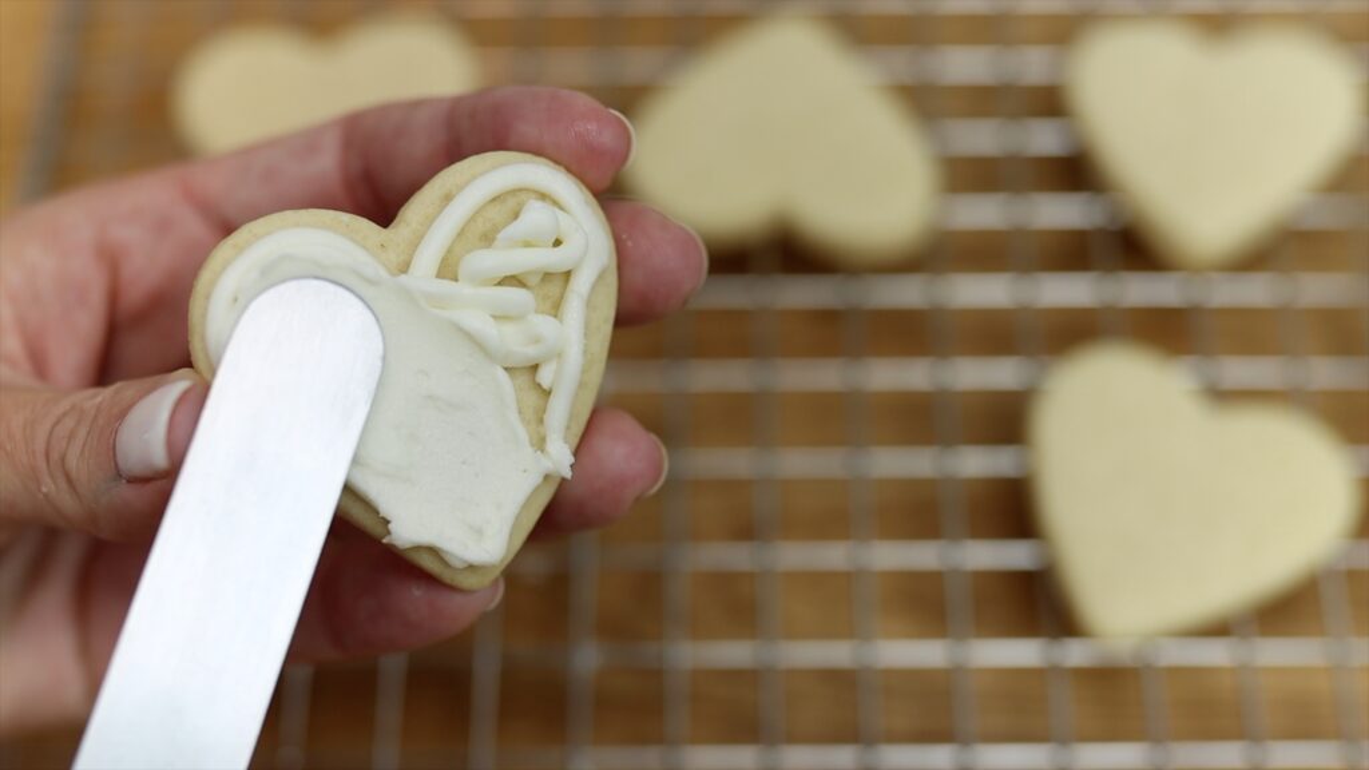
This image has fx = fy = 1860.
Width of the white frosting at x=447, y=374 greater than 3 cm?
yes
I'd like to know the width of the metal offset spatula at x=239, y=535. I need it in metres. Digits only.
0.019
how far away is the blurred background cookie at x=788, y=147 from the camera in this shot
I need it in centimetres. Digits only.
40.7
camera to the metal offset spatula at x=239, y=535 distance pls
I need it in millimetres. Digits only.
226
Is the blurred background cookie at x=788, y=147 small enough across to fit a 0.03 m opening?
no
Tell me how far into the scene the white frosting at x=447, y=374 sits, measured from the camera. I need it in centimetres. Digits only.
24.6
